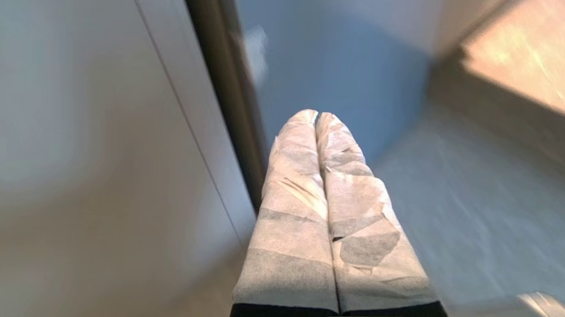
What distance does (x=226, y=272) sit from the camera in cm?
110.8

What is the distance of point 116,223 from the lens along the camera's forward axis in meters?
0.749

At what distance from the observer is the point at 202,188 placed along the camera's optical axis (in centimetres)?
87.1

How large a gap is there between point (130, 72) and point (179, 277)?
60.6cm

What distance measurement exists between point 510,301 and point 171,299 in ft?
2.791

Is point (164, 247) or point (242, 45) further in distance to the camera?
point (164, 247)

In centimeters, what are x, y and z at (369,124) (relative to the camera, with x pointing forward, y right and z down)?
(108.4, 22.9, -9.5)

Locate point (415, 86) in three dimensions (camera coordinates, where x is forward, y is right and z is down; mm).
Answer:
(1180, 388, -215)

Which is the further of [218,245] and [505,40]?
[505,40]

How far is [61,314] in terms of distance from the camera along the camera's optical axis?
789 mm

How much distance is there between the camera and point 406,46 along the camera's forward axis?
988 millimetres

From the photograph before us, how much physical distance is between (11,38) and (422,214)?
1042 mm

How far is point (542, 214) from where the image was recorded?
1.123 metres

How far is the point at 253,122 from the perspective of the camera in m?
0.788

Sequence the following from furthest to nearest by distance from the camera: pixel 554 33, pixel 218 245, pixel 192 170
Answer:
pixel 554 33 > pixel 218 245 > pixel 192 170

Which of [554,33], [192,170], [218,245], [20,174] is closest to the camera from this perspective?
[20,174]

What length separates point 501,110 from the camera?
1.356 metres

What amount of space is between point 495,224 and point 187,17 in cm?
97.8

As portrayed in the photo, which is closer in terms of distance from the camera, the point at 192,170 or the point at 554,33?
the point at 192,170

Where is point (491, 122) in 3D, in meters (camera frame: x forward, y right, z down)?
(1.332, 0.687, -0.122)

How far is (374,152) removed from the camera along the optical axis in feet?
4.026

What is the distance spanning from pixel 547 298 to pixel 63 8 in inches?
46.15

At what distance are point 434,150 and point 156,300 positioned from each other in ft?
3.038
